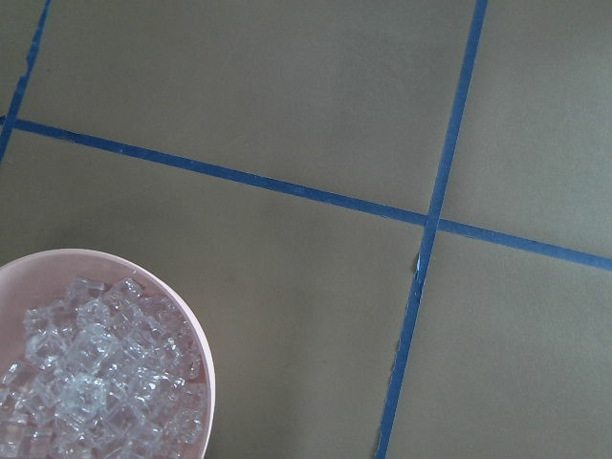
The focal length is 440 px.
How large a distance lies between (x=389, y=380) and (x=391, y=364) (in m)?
0.013

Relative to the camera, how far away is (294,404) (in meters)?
0.376

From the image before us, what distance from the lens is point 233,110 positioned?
0.409m

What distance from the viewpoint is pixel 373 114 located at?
403 millimetres

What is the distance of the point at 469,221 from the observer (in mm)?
388

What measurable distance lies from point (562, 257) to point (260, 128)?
28.9cm

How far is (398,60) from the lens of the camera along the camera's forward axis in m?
0.408

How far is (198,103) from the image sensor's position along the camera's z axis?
1.348ft

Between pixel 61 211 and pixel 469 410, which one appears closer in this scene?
pixel 469 410

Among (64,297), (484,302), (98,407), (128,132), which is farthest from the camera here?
(128,132)

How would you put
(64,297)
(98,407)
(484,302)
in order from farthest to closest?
(484,302) → (64,297) → (98,407)

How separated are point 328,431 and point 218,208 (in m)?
0.214

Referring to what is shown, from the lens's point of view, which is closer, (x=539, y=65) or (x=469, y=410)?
(x=469, y=410)

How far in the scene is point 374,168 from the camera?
39.7 centimetres

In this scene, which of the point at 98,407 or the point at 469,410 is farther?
the point at 469,410

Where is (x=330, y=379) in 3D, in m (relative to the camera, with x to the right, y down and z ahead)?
(0.020, 0.129, 0.377)

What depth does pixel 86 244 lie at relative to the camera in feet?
1.311

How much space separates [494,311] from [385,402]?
0.121 metres

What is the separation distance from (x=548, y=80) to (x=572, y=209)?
0.120 metres

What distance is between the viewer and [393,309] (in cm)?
38.2

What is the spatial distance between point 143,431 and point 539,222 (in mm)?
368

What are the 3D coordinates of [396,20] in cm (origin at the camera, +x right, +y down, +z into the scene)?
(8.3, -19.4, 41.3)

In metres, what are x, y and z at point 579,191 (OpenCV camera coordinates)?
(0.240, -0.032, 0.388)
